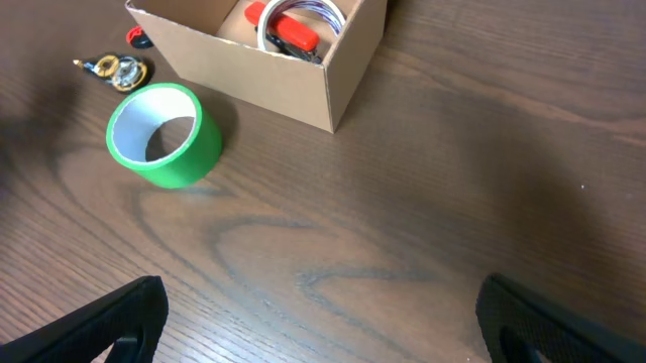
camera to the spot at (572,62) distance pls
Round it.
33 cm
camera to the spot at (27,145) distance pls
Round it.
35 cm
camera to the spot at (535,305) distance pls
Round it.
7 cm
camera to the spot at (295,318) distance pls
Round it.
27 cm
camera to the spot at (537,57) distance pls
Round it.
34 cm
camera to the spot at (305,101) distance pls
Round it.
29 cm
